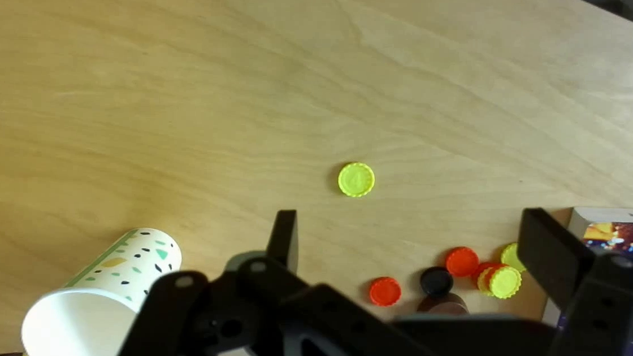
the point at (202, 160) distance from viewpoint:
0.360 m
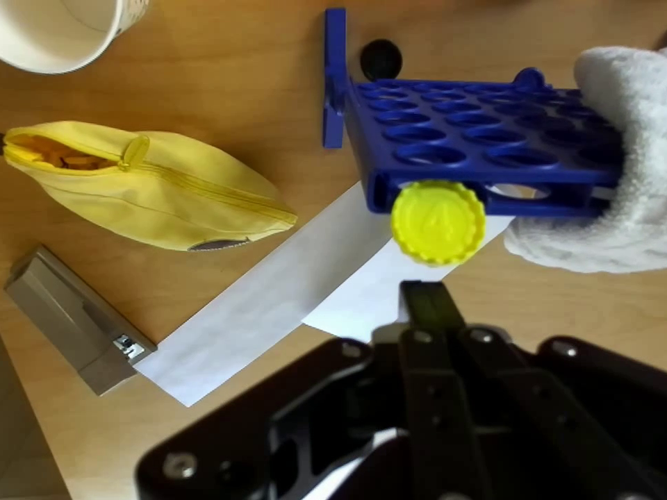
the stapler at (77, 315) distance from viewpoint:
0.435 m
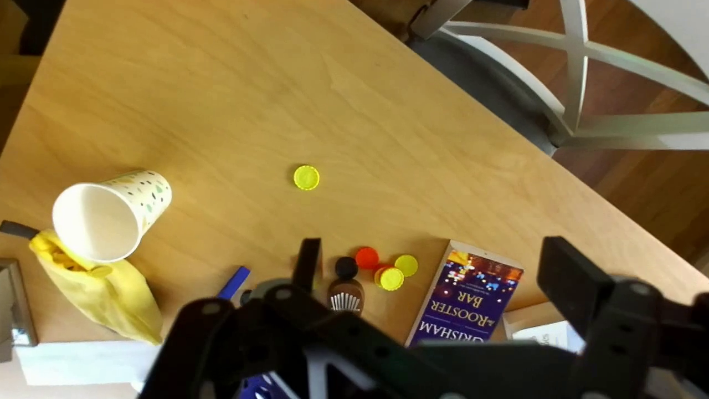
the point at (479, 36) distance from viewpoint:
0.626 m
